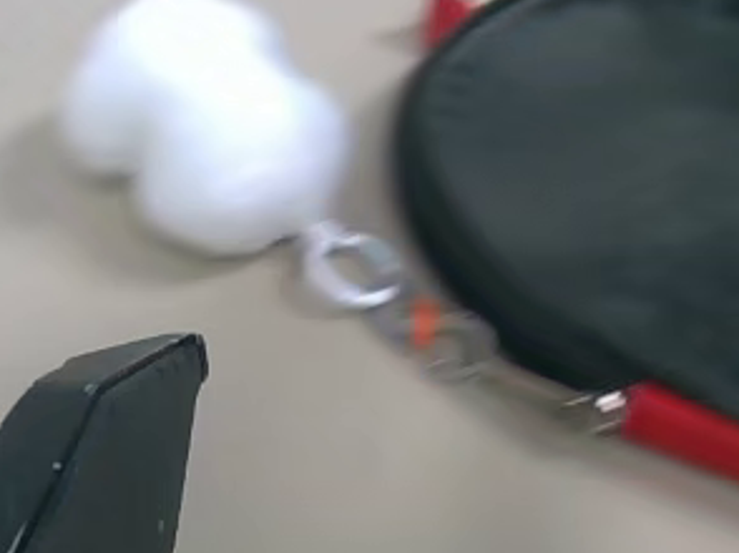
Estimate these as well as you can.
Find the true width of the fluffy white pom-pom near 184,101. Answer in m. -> 0.062 metres.
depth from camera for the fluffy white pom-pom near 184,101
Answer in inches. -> 8.3 inches.
